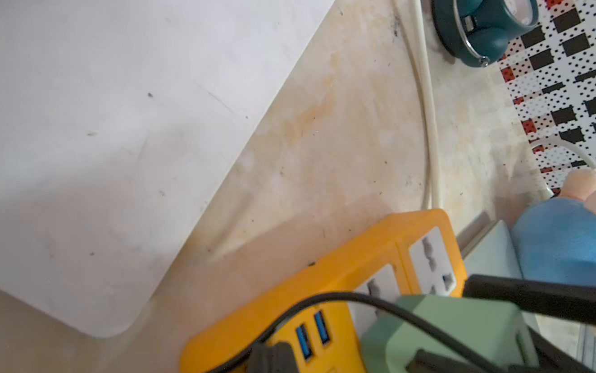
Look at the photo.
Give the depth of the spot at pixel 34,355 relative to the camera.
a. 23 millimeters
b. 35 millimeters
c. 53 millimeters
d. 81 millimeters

d.

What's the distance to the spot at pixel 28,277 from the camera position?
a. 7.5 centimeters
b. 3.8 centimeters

a.

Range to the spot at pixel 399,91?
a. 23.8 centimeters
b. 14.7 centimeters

a.

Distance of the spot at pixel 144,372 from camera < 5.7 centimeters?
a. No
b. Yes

a.

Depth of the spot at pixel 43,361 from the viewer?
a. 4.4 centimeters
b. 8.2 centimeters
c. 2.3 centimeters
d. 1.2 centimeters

b.

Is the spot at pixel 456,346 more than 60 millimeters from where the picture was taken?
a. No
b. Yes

b.

